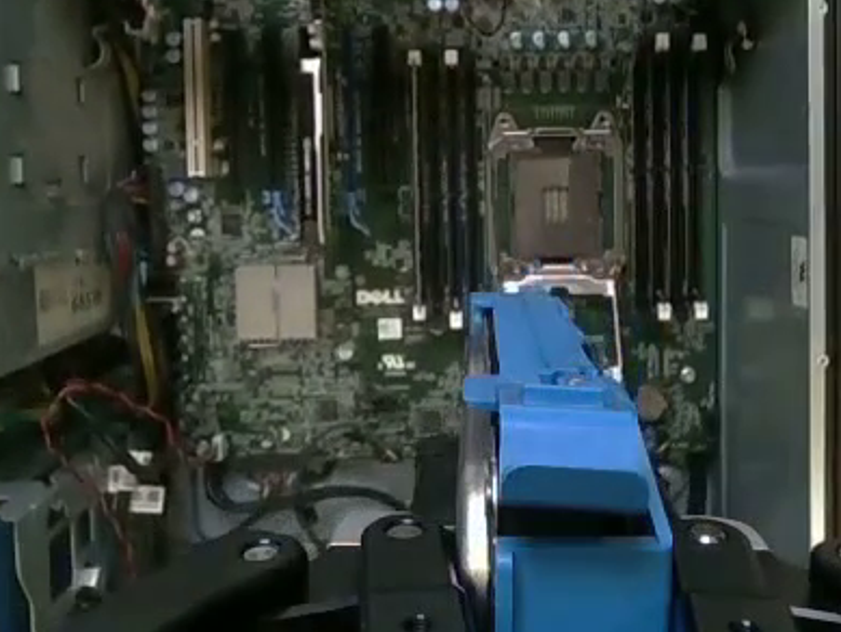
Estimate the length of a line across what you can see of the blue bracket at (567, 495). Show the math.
True span ≈ 2.0 cm
Edges: (500, 502), (657, 486)
Span in pixels = √((657 − 500)² + (502 − 486)²) = 158 px
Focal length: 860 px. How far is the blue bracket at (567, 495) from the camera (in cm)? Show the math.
Depth = focal length × true span ÷ span in pixels = 860 × 2.0 ÷ 158 = 10.9 cm
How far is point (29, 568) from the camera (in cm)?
36.5
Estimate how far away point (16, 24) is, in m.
0.37
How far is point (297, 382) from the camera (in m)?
0.50
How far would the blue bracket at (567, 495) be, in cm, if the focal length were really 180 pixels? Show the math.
Depth = focal length × true span ÷ span in pixels = 180 × 2.0 ÷ 158 = 2.3 cm
